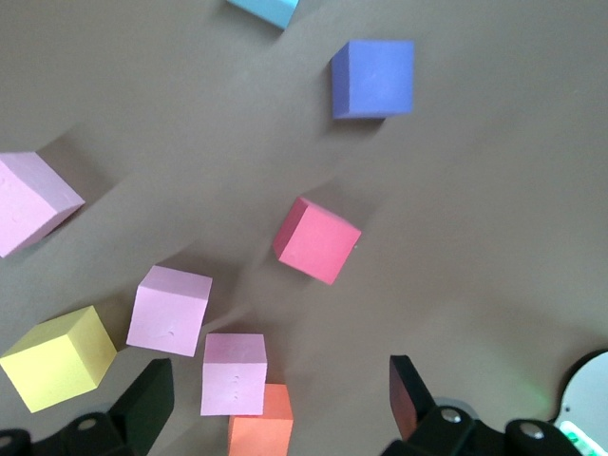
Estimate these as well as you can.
Estimate the gripper-frame move that brings the fingertips to the orange block @ (264, 434). Answer in mm. No need to be exact.
left: 31, then down: 180, then forward: 200
Estimate the sideways and vertical offset of the pink block @ (315, 239) from the gripper's line of sight. Answer in mm. No need to be exact.
right: 22, then up: 29
Going 66 mm along the direction the fingers point: short of the yellow cube @ (60, 361) still?
Yep.
To get my fingers lined up with the yellow cube @ (60, 361), which way and how far do I move sideways? Answer in mm. No need to be exact.
left: 207
